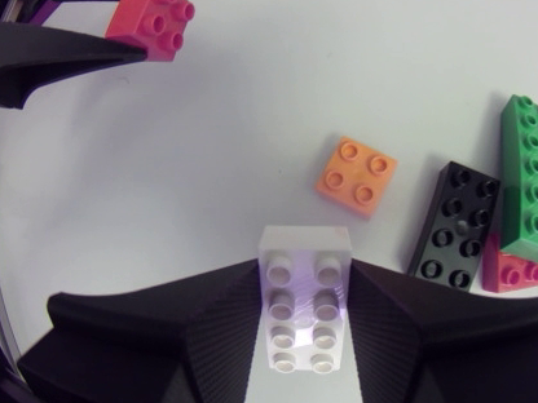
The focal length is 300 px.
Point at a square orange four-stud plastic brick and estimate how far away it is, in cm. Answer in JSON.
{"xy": [355, 177], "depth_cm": 14.3}
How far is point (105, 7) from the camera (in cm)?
25.8
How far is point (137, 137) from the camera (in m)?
0.19
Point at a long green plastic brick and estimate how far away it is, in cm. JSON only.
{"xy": [533, 234], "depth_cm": 10.1}
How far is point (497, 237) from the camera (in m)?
0.13
